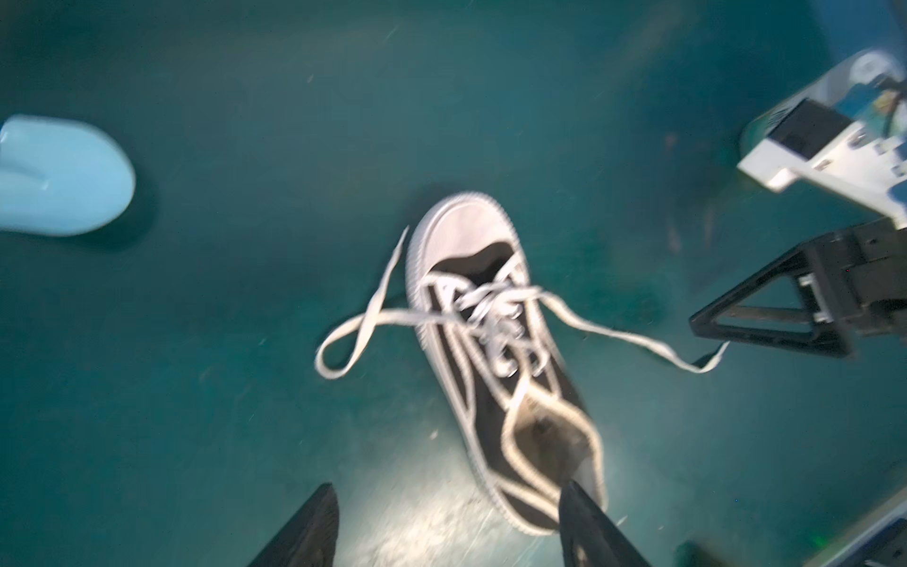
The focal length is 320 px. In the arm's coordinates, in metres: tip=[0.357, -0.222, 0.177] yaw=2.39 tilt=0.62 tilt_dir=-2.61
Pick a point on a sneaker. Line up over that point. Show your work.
Sneaker: pixel (474, 313)
Spot straight below the gripper: (402, 405)
Gap right in the picture ~ 0.046 m
Gap up in the picture ~ 0.064 m
Picture right, in the arm's axes = (cos(yaw), sin(yaw)) = (cos(2.39), sin(2.39)) = (-0.731, 0.683)
Picture up, in the arm's axes = (-sin(yaw), cos(yaw)) = (-0.683, -0.731)
Move = gap right * picture right + gap up * picture up = 0.046 * (-0.731, 0.683) + 0.064 * (-0.683, -0.731) = (-0.077, -0.015) m
New position = tip + move = (0.357, -0.222) + (-0.077, -0.015) = (0.280, -0.237) m
Length of the move = sqrt((-0.077)**2 + (-0.015)**2) = 0.078 m
Lined up to begin with (within 0.02 m)? 0.078 >= 0.02, so no
